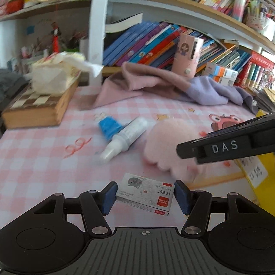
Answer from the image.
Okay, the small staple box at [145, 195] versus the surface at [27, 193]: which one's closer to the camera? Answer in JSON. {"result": "small staple box at [145, 195]"}
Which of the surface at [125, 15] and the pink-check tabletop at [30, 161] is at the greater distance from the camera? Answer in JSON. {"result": "surface at [125, 15]"}
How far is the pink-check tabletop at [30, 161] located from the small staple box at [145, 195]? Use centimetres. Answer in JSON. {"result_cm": 21.8}
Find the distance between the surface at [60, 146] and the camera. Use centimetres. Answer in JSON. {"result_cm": 26.4}
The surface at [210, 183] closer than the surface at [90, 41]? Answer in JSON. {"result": true}
